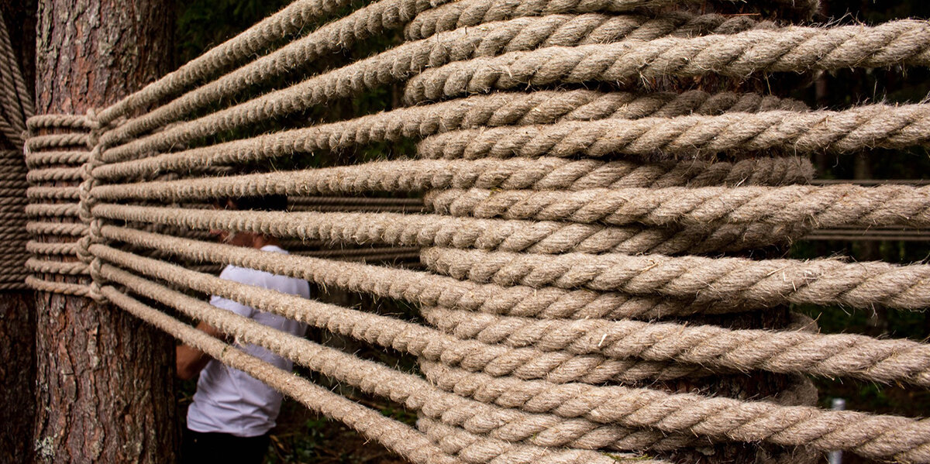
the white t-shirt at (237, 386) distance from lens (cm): 238
